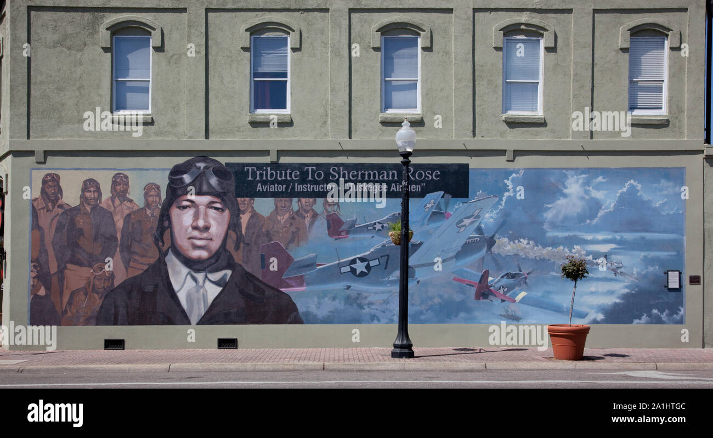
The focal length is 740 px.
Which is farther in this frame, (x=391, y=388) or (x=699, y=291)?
(x=699, y=291)

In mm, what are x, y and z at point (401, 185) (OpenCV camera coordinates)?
(1010, -753, 16422)

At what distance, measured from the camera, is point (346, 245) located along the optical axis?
1642 cm

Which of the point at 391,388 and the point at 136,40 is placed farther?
the point at 136,40

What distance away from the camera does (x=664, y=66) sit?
16.7 metres

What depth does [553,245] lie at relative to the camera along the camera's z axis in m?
16.5

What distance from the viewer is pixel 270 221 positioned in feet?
53.9

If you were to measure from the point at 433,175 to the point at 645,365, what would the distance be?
19.4 feet

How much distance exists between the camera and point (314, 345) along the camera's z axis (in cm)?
1631

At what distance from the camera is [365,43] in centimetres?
1658

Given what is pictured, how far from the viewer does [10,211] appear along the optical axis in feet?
53.8

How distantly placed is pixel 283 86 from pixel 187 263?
4.53 meters

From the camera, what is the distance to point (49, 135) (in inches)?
647

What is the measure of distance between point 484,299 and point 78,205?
930 cm

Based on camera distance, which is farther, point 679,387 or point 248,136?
point 248,136

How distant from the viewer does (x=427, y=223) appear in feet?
54.1

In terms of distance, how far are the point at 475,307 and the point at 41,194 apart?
32.8 ft

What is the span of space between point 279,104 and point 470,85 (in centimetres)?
433

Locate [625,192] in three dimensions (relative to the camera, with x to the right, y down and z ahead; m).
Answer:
(6.05, -0.60, 16.53)

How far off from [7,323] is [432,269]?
31.1 ft
